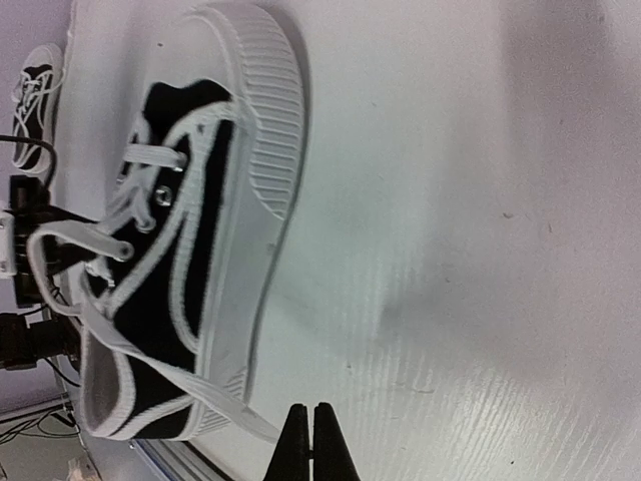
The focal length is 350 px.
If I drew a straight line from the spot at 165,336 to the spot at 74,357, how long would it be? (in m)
Around 0.450 m

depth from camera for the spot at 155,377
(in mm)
Around 138 mm

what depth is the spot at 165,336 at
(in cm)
Around 13.6 cm

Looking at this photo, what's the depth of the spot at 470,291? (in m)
Around 0.110 m

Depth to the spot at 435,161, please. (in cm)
Around 11.3 cm

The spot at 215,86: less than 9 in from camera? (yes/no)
Yes

